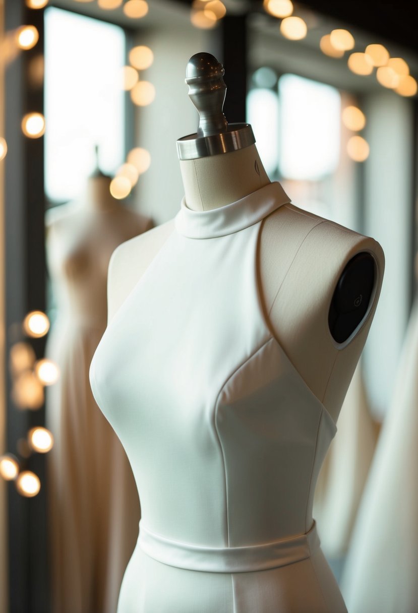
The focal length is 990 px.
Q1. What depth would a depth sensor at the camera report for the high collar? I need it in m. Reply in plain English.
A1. 1.30 m or so.

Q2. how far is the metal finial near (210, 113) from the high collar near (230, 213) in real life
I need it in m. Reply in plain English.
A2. The distance is about 0.13 m.

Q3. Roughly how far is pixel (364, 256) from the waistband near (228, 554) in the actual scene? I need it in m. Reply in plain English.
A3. They're about 0.41 m apart.

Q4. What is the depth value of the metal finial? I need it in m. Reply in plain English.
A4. About 1.28 m.

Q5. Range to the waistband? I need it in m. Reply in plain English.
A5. The camera is 1.24 m from the waistband.

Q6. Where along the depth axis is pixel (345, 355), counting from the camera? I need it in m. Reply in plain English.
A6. Close to 1.26 m.

